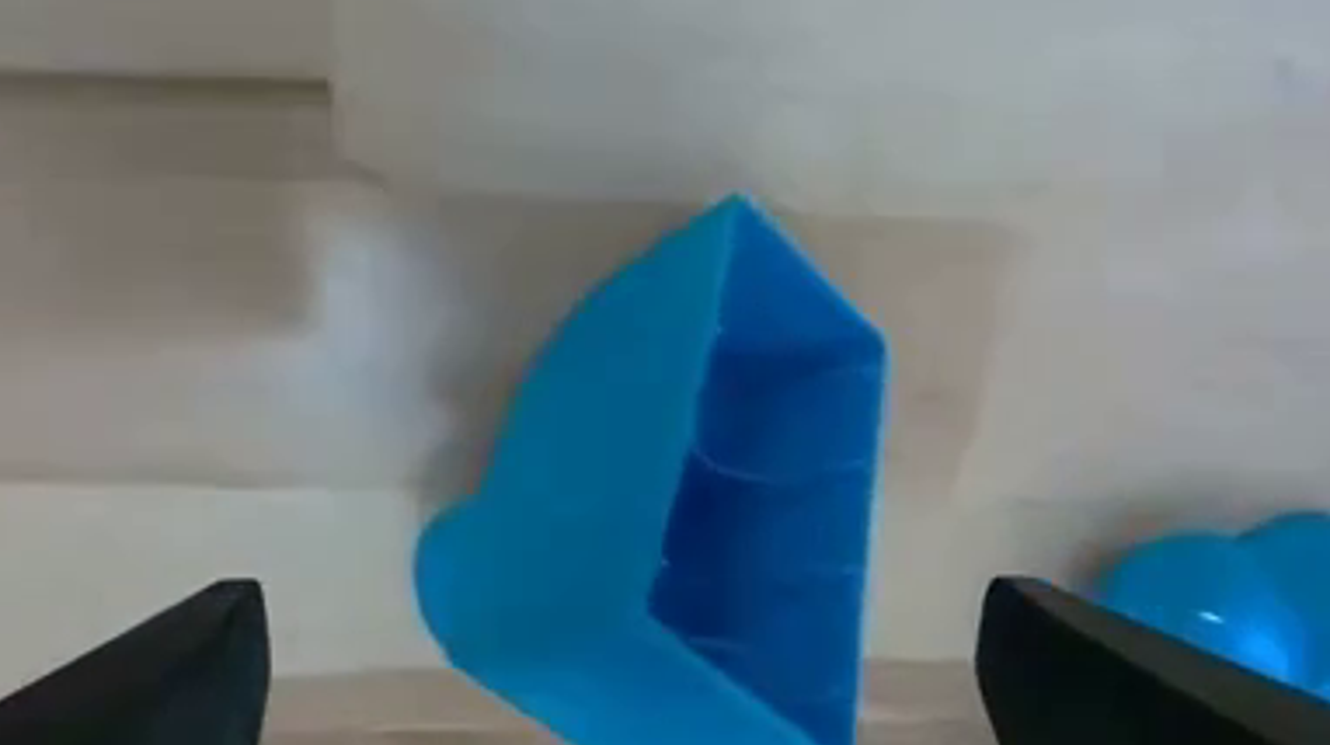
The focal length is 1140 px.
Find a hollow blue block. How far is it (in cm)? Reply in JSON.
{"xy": [638, 572], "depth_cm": 11.6}
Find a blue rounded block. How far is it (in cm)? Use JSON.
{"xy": [1296, 597], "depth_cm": 17.3}
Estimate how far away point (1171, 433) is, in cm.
18.0
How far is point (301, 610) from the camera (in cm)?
17.3
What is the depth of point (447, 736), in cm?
18.7
